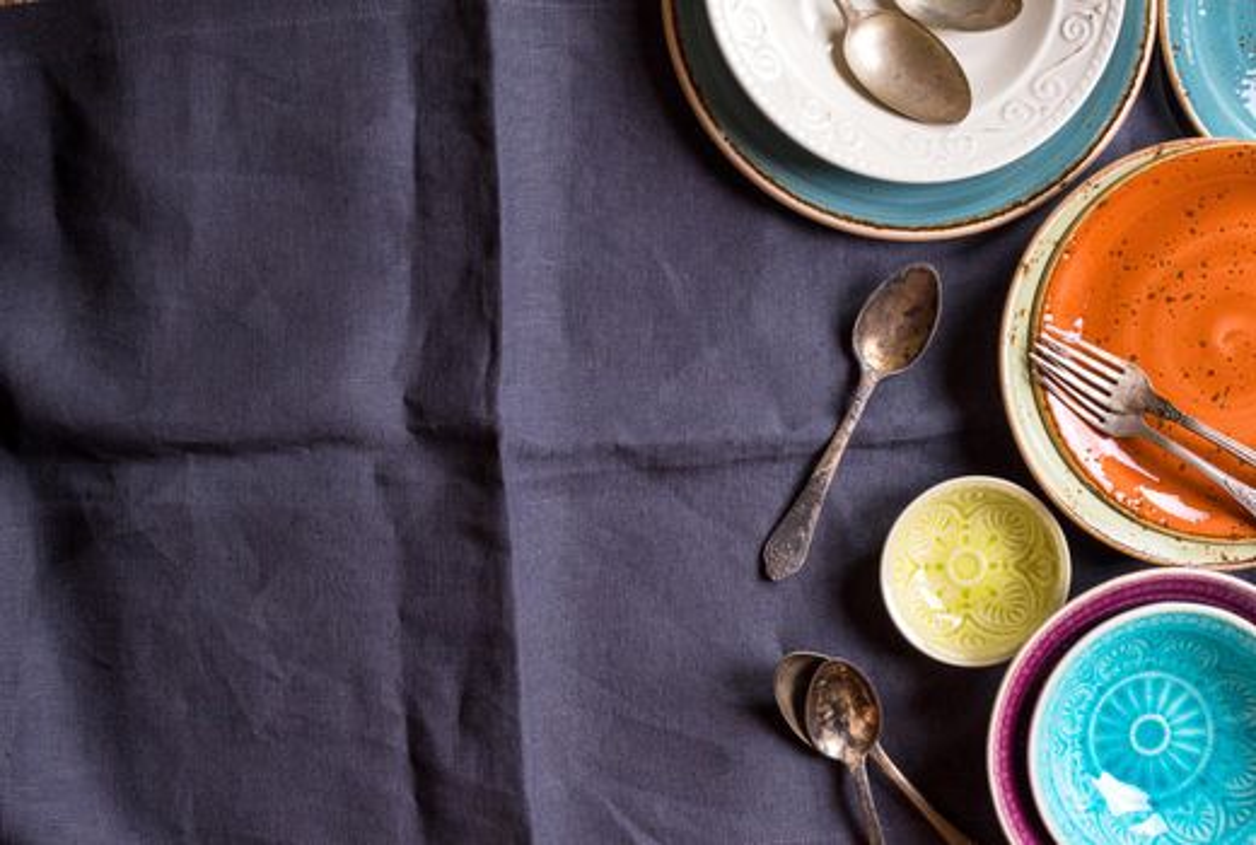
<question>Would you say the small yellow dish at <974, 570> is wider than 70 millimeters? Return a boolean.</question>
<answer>true</answer>
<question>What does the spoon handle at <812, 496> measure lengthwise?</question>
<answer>99 millimeters</answer>
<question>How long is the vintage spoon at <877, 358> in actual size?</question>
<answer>155 millimeters</answer>
